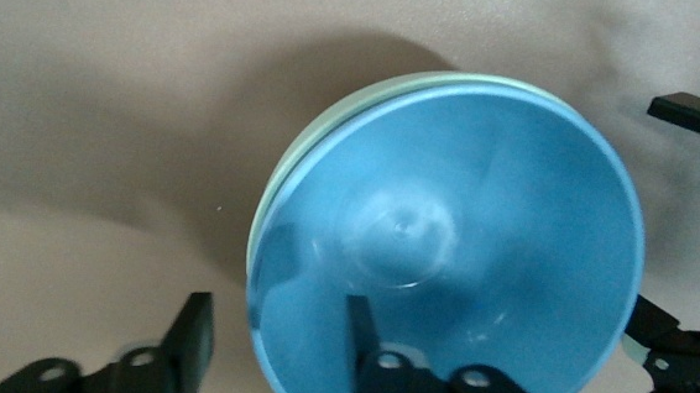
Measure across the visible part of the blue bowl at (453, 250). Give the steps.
Real size ≈ 12.8 cm
Opposite edges: (247, 269), (642, 226)
Size in pixels = √((642 - 247)² + (269 - 226)²) = 397 px
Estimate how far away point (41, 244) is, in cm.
21.1
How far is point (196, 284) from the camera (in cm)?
22.8
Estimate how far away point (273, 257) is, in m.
0.172
